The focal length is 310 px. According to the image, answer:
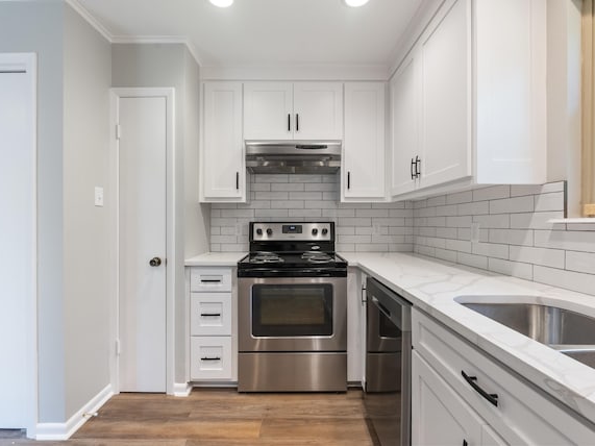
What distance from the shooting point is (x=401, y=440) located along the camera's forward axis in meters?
1.29

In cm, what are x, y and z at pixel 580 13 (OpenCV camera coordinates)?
(114, -85, 127)

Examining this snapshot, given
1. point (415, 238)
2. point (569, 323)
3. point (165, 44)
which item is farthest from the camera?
point (415, 238)

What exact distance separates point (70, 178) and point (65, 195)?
10cm

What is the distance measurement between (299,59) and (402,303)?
6.53ft

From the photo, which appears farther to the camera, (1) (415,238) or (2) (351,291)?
(1) (415,238)

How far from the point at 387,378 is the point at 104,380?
181 centimetres

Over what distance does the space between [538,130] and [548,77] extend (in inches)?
8.8

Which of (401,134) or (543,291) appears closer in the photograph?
(543,291)

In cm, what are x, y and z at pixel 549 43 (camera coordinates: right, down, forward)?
(107, -76, 134)

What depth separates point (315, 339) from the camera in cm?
217

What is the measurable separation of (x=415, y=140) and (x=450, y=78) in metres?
0.50

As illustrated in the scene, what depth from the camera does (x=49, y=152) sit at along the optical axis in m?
1.70

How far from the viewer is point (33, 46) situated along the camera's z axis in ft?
5.60

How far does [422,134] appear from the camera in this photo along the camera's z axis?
1.87m

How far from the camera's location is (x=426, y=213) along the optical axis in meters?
2.54

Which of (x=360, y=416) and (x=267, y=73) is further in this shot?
(x=267, y=73)

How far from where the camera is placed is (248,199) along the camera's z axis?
2774 millimetres

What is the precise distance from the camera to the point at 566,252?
1262mm

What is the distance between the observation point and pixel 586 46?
1.27m

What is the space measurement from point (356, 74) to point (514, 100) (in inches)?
56.1

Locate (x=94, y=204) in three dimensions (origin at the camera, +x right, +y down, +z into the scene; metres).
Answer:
(-1.27, -0.11, 1.96)

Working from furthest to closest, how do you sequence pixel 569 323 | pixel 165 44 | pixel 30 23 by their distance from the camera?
pixel 165 44, pixel 30 23, pixel 569 323
